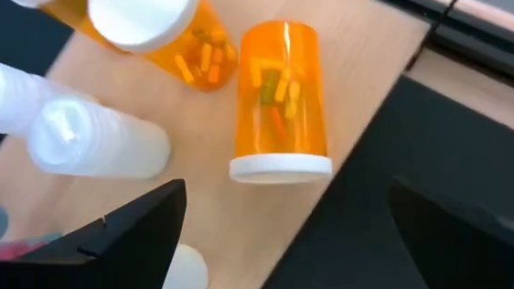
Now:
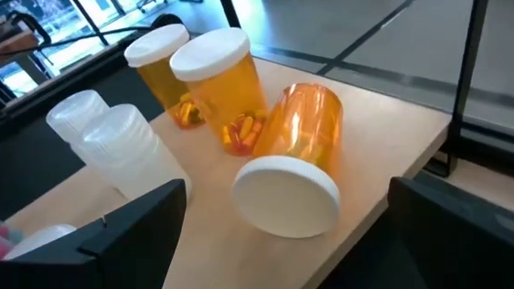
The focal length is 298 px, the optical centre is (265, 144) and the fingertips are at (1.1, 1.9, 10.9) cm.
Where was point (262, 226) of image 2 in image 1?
[258, 182]
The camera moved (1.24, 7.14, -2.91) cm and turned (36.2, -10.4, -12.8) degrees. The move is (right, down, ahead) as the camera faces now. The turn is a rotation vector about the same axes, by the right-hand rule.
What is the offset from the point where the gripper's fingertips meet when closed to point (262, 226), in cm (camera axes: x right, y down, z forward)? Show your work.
Same point in image 1: (258, 182)
Lens distortion: small
With the camera's turn undone = (258, 182) rotated by (-36.2, 10.4, 12.8) degrees = (283, 430)
Shift in y = 430 - 226 = 204 px
Pixels from centre = 430 - 144 = 286 px
Depth = (focal length * move down - pixels from centre * move ahead) / shift = (298 * 7.14 - 286 * (-2.91)) / 204 = (2127.72 - (-832.26)) / 204 = 2959.98 / 204 = 14.5 cm
Right of the camera = (x - centre x) * depth / focal length = (262 - 265) * 14.5 / 298 = -0.1 cm
Down from the camera = (y - centre y) * depth / focal length = (226 - 144) * 14.5 / 298 = 4.0 cm
Offset = (right, down, depth) - fingertips = (-0.1, 4.0, 14.5) - (1.1, 1.9, 10.9) = (-1.2, 2.1, 3.6) cm
Would closing now pinch that exact spot? no
